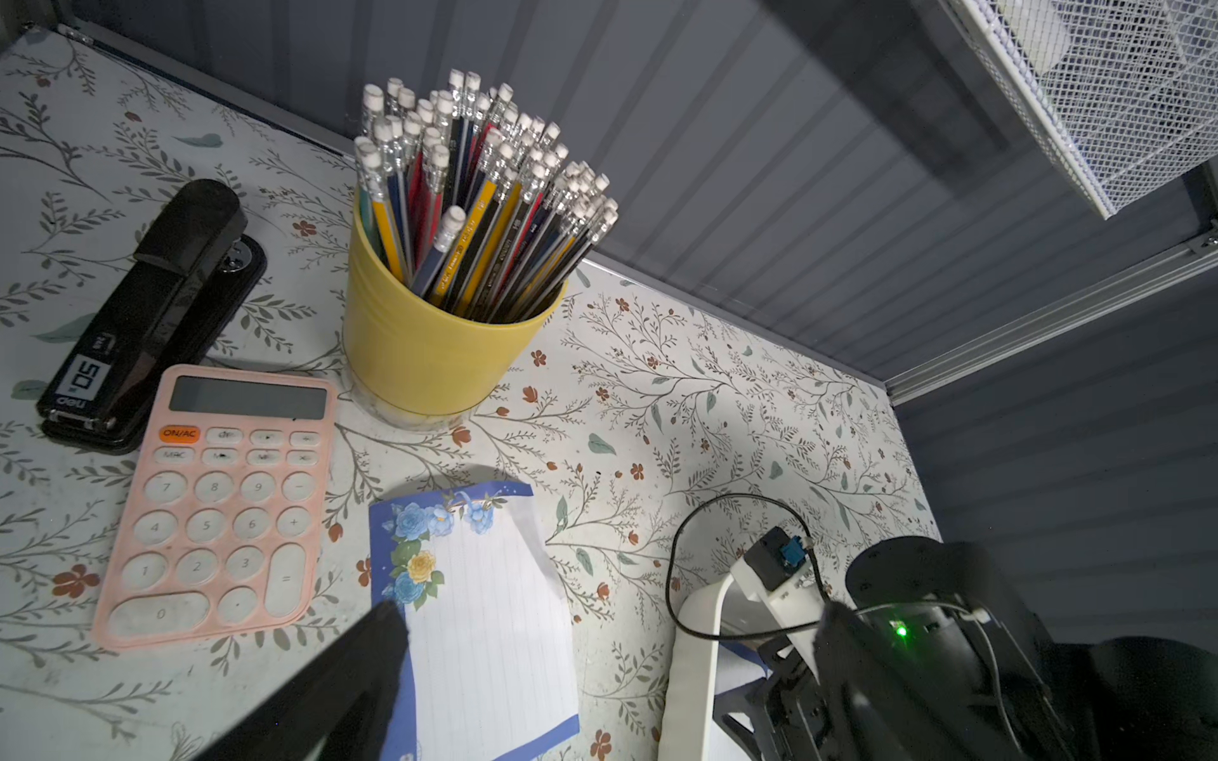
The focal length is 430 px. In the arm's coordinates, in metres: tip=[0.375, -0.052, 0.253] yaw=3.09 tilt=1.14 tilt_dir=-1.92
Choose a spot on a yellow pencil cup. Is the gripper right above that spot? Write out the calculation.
Yellow pencil cup: at (422, 330)
Going straight down, the gripper lands at: (403, 662)
Error right in the picture: about -0.047 m (measured in the arm's xy plane; from this camera angle, the point appears right of the landing spot)
Error up in the picture: about 0.124 m
Picture right, in the arm's axes = (cos(yaw), sin(yaw)) = (cos(3.09), sin(3.09)) = (-0.999, 0.052)
Picture up, in the arm's axes = (-sin(yaw), cos(yaw)) = (-0.052, -0.999)
Move = error right * picture right + error up * picture up = -0.047 * (-0.999, 0.052) + 0.124 * (-0.052, -0.999) = (0.041, -0.126) m
New position = tip + move = (0.375, -0.052) + (0.041, -0.126) = (0.416, -0.178) m
Distance to move = sqrt(0.041^2 + (-0.126)^2) = 0.133 m
Lined up (within 0.02 m)? 0.133 >= 0.02, so no
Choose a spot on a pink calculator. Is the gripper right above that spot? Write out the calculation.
Pink calculator: at (217, 501)
Going straight down, the gripper lands at: (403, 662)
Error right in the picture: about -0.117 m
Error up in the picture: about 0.068 m
Picture right, in the arm's axes = (cos(yaw), sin(yaw)) = (cos(3.09), sin(3.09)) = (-0.999, 0.052)
Picture up, in the arm's axes = (-sin(yaw), cos(yaw)) = (-0.052, -0.999)
Move = error right * picture right + error up * picture up = -0.117 * (-0.999, 0.052) + 0.068 * (-0.052, -0.999) = (0.113, -0.074) m
New position = tip + move = (0.375, -0.052) + (0.113, -0.074) = (0.488, -0.126) m
Distance to move = sqrt(0.113^2 + (-0.074)^2) = 0.135 m
Lined up (within 0.02 m)? 0.135 >= 0.02, so no
